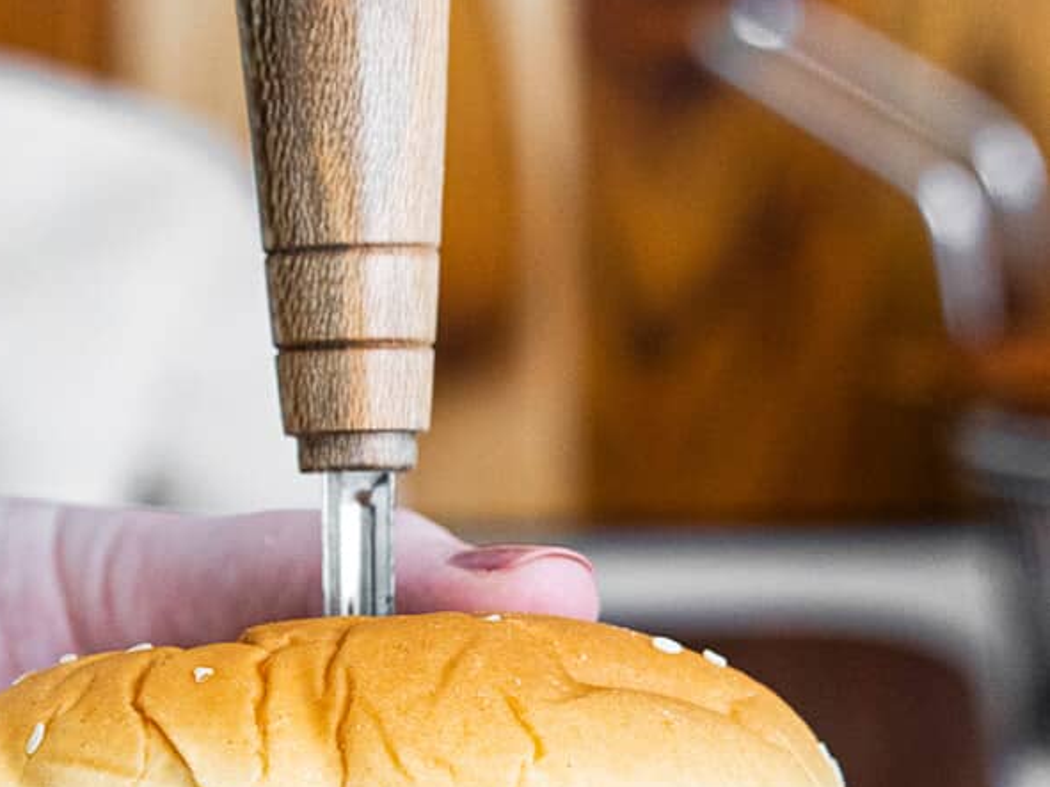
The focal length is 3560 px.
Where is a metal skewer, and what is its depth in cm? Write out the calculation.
Location: (357, 544)
Opposite edges: (357, 473), (357, 612)
Span in pixels = 612 - 473 = 139 px
Actual span ~ 1.5 cm
Distance from the camera = focal length * actual span / span in pixels = 3560 * 1.5 / 139 = 38.4 cm
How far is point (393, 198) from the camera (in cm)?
36.7
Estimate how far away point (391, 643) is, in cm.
36.9
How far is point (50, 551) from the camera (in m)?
0.460
